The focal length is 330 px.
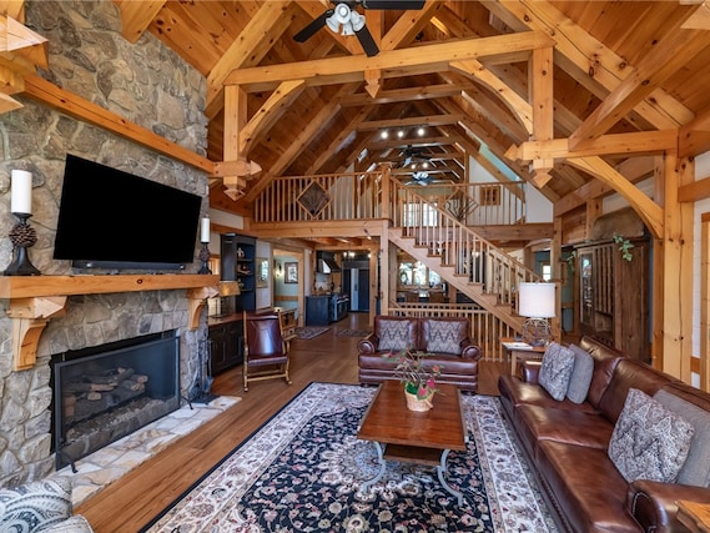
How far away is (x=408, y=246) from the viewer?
628 cm

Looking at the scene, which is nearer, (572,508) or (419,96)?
(572,508)

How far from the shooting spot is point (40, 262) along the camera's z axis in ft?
8.07

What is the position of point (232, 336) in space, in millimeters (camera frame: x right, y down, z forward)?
(-1892, 1091, 5262)

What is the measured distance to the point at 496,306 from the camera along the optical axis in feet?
18.5

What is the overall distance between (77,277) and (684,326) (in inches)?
204

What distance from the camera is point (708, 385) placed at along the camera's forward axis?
2.83 m

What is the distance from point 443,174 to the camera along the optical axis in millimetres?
12458

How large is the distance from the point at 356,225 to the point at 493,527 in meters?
5.34

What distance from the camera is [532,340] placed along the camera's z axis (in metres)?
4.08

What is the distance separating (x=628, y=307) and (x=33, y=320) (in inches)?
241

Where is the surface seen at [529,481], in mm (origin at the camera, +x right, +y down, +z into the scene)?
(1273, 1558, 2329)

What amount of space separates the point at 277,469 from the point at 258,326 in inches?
92.4

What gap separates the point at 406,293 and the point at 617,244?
282 inches

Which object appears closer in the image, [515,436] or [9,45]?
[9,45]

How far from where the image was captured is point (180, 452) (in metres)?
2.88

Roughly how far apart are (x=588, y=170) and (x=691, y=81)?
0.98 metres

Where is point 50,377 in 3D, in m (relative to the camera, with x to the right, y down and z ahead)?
(-2.22, 0.81, 2.54)

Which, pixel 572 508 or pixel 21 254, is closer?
pixel 572 508

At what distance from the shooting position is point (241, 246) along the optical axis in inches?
257

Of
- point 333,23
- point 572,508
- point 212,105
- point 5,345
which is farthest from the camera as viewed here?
point 212,105

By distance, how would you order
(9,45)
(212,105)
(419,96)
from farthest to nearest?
(419,96) > (212,105) > (9,45)

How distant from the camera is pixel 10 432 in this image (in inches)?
89.6
